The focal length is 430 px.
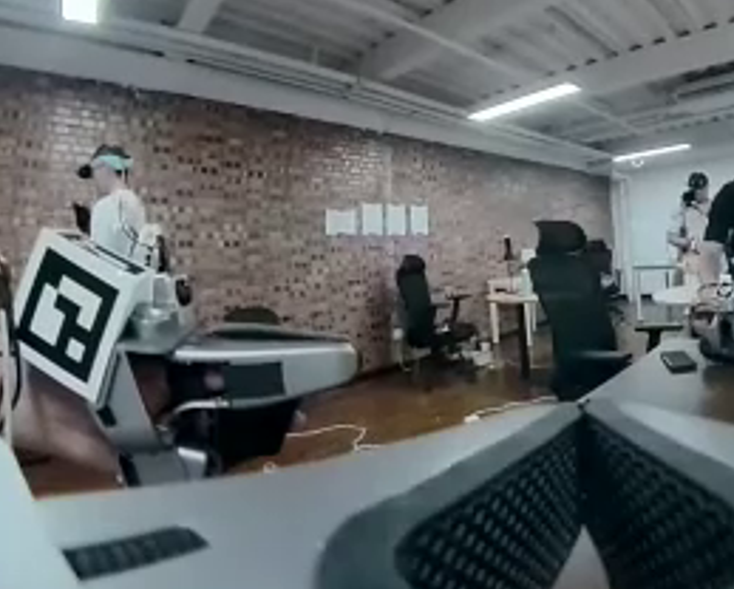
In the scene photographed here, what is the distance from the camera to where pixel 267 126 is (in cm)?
384.7

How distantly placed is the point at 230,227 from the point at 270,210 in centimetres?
36.8

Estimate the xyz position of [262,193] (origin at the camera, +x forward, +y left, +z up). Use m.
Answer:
(3.878, 0.923, 0.822)

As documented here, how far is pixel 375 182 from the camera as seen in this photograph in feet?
14.53

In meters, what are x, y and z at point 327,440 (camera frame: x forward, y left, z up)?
(3.118, 0.298, -0.978)

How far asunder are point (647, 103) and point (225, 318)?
15.841 feet

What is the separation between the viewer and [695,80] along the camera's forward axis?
317.5cm

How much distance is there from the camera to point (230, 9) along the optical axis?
315.5 centimetres

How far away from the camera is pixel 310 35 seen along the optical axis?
355.3 cm

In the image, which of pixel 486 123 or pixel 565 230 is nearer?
pixel 565 230

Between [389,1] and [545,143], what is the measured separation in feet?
10.10

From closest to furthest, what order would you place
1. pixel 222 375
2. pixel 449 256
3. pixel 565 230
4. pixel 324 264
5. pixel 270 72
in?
1. pixel 222 375
2. pixel 565 230
3. pixel 270 72
4. pixel 324 264
5. pixel 449 256

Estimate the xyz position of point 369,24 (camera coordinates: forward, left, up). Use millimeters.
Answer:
(3259, 138, 2189)

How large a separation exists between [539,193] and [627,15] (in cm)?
345.2

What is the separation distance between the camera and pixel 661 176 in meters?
4.19

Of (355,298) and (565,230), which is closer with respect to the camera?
(565,230)

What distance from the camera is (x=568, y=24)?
2.73 m

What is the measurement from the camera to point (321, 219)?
4.16m

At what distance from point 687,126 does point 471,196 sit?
116.94 inches

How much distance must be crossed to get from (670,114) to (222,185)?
15.671 ft

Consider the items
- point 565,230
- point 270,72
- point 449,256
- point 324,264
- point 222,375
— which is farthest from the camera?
point 449,256

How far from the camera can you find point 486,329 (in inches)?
206.16

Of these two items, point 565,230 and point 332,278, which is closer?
point 565,230
